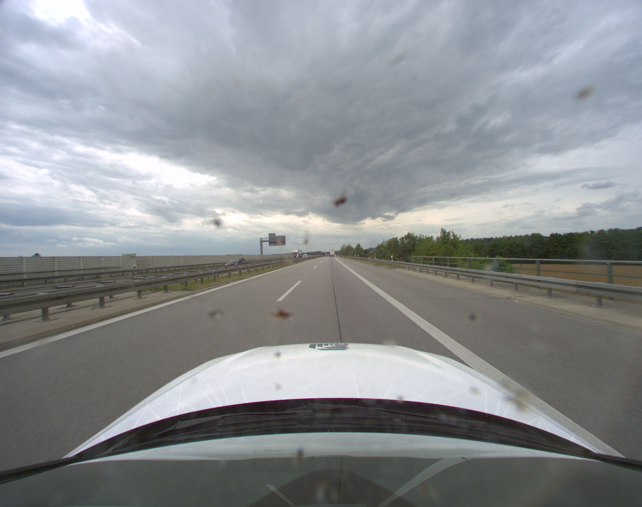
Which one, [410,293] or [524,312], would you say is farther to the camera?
[410,293]

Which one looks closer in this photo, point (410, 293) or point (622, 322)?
point (622, 322)

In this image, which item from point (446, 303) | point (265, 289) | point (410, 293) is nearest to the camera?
point (446, 303)

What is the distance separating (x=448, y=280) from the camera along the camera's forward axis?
12.6m

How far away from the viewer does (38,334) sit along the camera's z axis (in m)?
4.55

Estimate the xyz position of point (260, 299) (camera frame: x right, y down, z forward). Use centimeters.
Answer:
(-217, 158, 809)

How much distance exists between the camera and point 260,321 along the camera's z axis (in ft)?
17.9

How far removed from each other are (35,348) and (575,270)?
42.8ft

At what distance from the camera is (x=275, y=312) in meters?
6.26

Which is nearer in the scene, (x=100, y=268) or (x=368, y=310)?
(x=368, y=310)

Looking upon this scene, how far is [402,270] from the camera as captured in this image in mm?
19849

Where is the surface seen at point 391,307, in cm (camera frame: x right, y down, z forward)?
(183, 153, 670)

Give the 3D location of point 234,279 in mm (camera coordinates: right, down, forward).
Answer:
(-5446, 1638, 14352)

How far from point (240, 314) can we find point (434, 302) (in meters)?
5.64

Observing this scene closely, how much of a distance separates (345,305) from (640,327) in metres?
5.94

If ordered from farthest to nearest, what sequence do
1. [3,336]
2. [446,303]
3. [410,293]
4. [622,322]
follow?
[410,293] → [446,303] → [622,322] → [3,336]

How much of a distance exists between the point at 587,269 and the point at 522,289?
1.91 metres

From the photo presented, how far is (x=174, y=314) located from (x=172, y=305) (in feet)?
4.62

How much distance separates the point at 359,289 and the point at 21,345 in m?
8.91

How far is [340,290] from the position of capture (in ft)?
33.1

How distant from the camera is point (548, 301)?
22.4ft

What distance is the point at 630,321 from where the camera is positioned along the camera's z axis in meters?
4.85

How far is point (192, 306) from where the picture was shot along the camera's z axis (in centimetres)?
715
